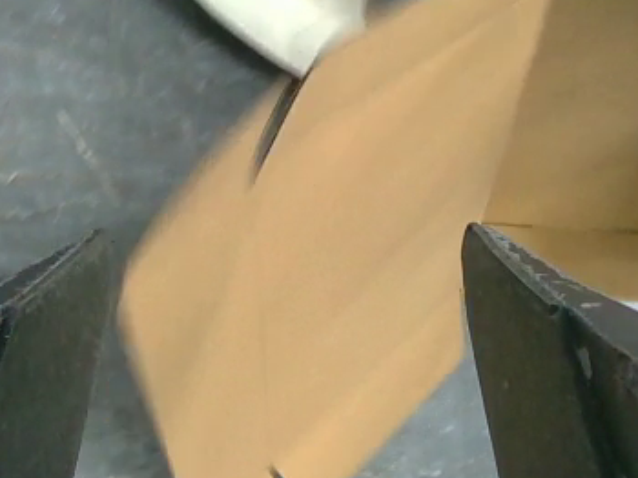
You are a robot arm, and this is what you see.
> What's the straight-line gap from fingertip to the plain brown paper box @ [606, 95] in cm? Just the number.
37.1
